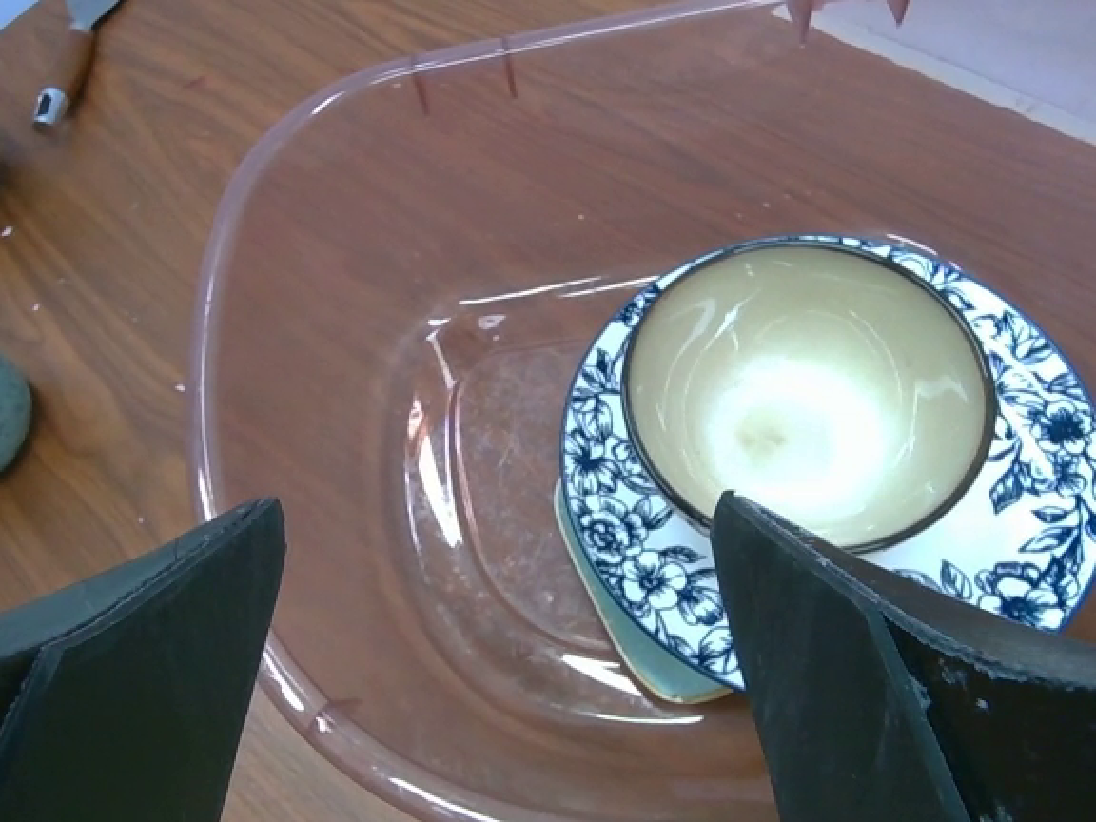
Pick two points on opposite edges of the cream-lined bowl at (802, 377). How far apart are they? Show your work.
Real span ≈ 12.8 cm
Edge pixels: (624, 363), (994, 420)
Span in the image = √((994 − 624)² + (420 − 363)²) = 374 px
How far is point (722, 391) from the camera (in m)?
0.322
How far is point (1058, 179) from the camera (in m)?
0.434
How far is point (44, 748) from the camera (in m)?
0.073
